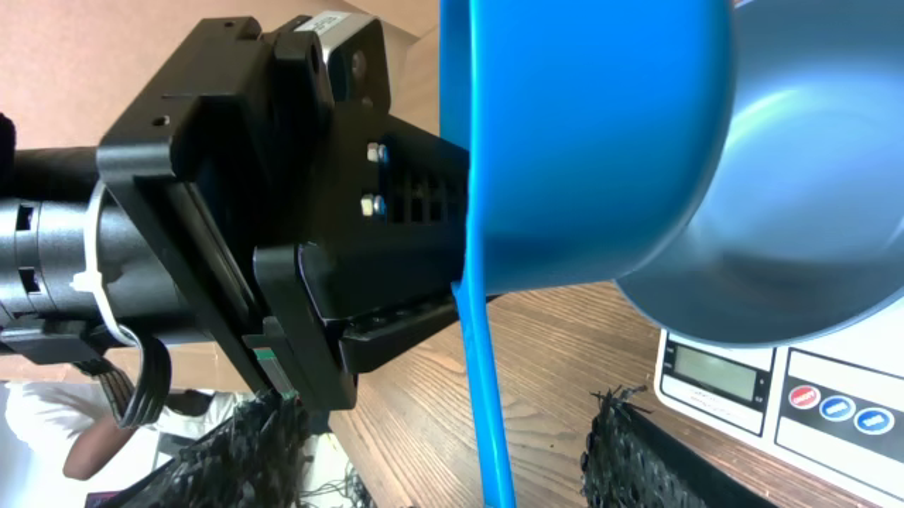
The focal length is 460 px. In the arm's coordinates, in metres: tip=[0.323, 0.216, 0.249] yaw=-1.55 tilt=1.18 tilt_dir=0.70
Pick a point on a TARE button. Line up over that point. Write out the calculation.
TARE button: pixel (873, 421)
Where the gripper would land: (872, 429)
Error right in the image ≈ 0.002 m
Error up in the image ≈ 0.003 m
Image right, in the arm's axes = (cos(yaw), sin(yaw)) = (cos(-1.55), sin(-1.55)) = (0.021, -1.000)
Image up, in the arm's axes = (-sin(yaw), cos(yaw)) = (1.000, 0.021)
Move = error right × image right + error up × image up = 0.002 × (0.021, -1.000) + 0.003 × (1.000, 0.021) = (0.003, -0.002) m
Target = tip + move = (0.323, 0.216) + (0.003, -0.002) = (0.326, 0.214) m
Distance to move = √(0.003² + (-0.002)²) = 0.004 m
Lined up before moving (within 0.02 m)? 0.004 < 0.02, so yes
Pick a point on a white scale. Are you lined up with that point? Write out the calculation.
White scale: pixel (805, 400)
Where the gripper would land: (872, 429)
Error right in the image ≈ -0.024 m
Error up in the image ≈ 0.013 m
Image right, in the arm's axes = (cos(yaw), sin(yaw)) = (cos(-1.55), sin(-1.55)) = (0.021, -1.000)
Image up, in the arm's axes = (-sin(yaw), cos(yaw)) = (1.000, 0.021)
Move = error right × image right + error up × image up = -0.024 × (0.021, -1.000) + 0.013 × (1.000, 0.021) = (0.012, 0.024) m
Target = tip + move = (0.323, 0.216) + (0.012, 0.024) = (0.335, 0.240) m
Distance to move = √(0.012² + 0.024²) = 0.027 m
Lined up (within 0.02 m)? 0.027 ≥ 0.02, so no
